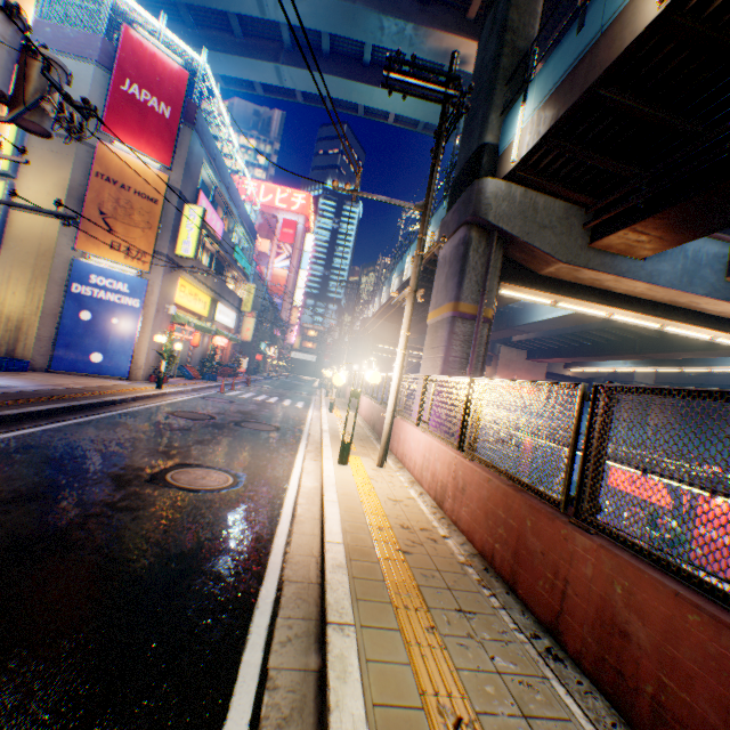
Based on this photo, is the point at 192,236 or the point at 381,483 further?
the point at 192,236

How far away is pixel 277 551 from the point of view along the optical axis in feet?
13.9

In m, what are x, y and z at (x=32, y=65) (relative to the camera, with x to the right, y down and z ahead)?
(-7.19, -6.48, 7.90)

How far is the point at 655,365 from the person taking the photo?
33875mm

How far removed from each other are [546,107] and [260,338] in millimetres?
38203

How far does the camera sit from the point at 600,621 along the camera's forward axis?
271cm

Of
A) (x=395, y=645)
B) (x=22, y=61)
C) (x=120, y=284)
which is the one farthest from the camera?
(x=120, y=284)

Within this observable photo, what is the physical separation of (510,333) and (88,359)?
28.3 meters

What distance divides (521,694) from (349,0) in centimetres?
3006

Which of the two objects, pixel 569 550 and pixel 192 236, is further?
pixel 192 236

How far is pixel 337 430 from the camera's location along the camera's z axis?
12594 millimetres

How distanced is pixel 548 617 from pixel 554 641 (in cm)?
17

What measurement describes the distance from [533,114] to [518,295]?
604 centimetres

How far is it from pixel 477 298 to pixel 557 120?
5222 mm

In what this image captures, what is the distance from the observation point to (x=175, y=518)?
4.59m

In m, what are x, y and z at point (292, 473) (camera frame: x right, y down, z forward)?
(-1.46, 2.20, 7.37)

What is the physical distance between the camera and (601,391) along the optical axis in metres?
3.08

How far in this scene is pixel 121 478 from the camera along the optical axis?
554 cm

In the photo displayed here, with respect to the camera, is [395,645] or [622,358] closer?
[395,645]

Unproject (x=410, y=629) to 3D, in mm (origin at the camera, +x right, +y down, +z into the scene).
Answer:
(369, 2160, 2986)

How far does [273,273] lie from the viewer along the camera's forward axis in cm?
6406

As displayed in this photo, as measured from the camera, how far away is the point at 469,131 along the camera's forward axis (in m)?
14.6

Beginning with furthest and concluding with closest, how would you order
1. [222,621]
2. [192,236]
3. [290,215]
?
[290,215], [192,236], [222,621]
